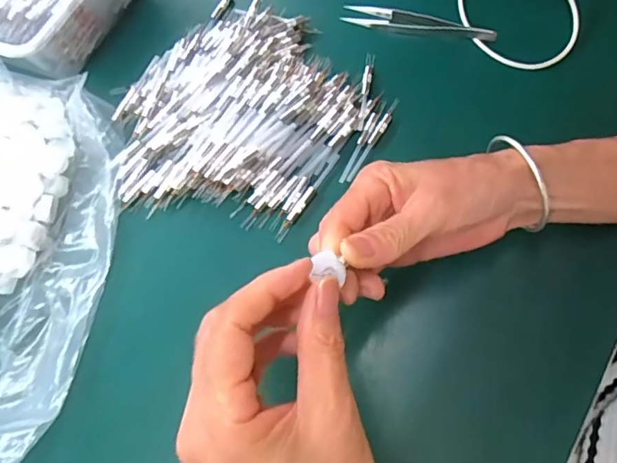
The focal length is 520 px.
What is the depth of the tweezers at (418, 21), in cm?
42.6
